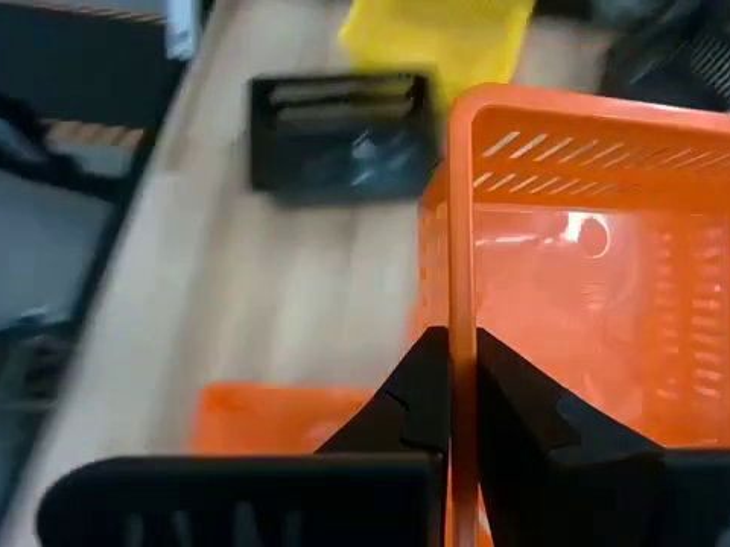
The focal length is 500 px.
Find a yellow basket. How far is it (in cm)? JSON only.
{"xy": [450, 37], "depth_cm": 49.9}
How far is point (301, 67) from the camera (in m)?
0.48
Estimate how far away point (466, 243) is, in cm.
9.3
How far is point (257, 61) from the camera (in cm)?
48.1
